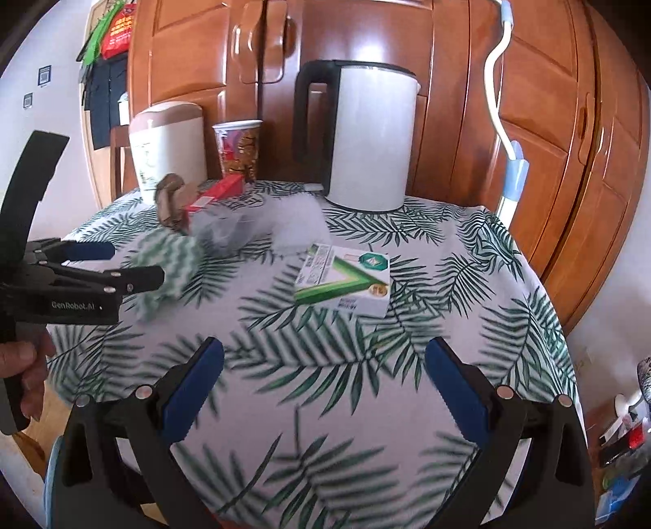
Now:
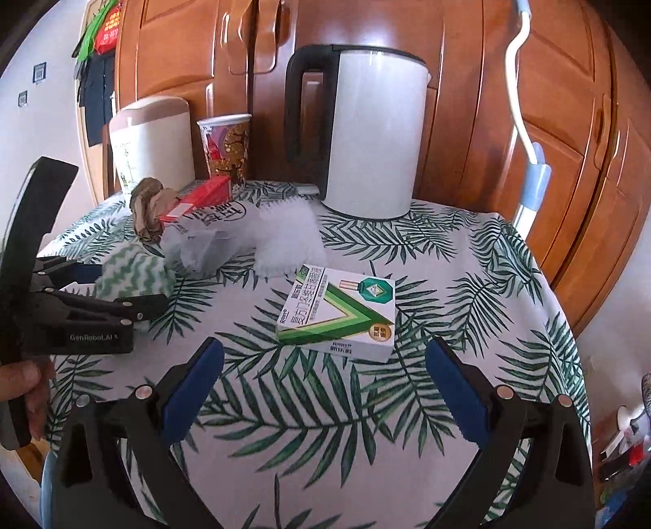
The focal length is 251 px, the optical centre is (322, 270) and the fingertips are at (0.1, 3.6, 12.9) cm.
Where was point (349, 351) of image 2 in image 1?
[353, 307]
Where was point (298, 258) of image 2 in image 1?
[309, 240]
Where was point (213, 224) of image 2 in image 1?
[239, 209]
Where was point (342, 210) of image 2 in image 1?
[344, 204]
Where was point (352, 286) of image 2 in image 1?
[354, 258]
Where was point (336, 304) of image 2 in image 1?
[342, 271]
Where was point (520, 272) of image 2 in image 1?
[502, 254]
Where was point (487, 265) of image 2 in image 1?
[472, 249]
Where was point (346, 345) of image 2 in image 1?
[351, 301]
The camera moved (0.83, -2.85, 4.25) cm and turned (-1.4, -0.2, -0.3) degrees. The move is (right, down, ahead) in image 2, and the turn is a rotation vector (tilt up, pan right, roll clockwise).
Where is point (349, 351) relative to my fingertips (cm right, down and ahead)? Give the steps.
Match in image 1: (353, 307)
Lens distortion: small
Without the rotation = (353, 307) rotated by (1.4, 0.2, 0.3) degrees = (354, 301)
Parallax in y = 301 - 351 = -50 px
Pixels from centre = 301 - 270 = 31 px
Depth = (focal length * move down - pixels from centre * move ahead) / parallax = (251 * (-2.85) - 31 * 4.25) / (-50) = (-715.35 - 131.75) / (-50) = -847.1 / (-50) = 16.9 cm
Right of the camera: about 1.9 cm
Down from the camera: about 5.7 cm
Offset = (right, down, depth) - fingertips = (1.9, 5.7, 16.9) - (0.1, 3.6, 12.9) = (1.8, 2.1, 4.0) cm
Would the fingertips close on that exact spot? no
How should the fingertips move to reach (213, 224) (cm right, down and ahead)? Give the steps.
Match in image 1: (239, 209)
Lens distortion: too large to triangulate
Depth by eye: about 19.0 cm
Right of the camera: about -8.9 cm
Down from the camera: about -3.8 cm
Offset = (right, down, depth) - fingertips = (-8.9, -3.8, 19.0) - (0.1, 3.6, 12.9) = (-9.0, -7.4, 6.1) cm
Would the fingertips close on that exact spot? no
